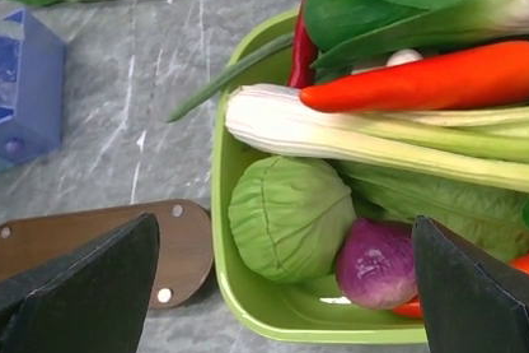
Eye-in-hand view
Q: Tell me the along-axis distance from the gripper's tips to the carrot near (504, 72). (in centimeters)
A: 18.5
Q: The carrot near (504, 72), left of the hand or right of it?
A: right
Q: Give me the depth of the lime-green vegetable basket near (307, 314). (in centimeters)
A: 39.4
Q: Can you see if the red onion near (374, 263) is left of the fingertips? Answer yes or no.
A: No
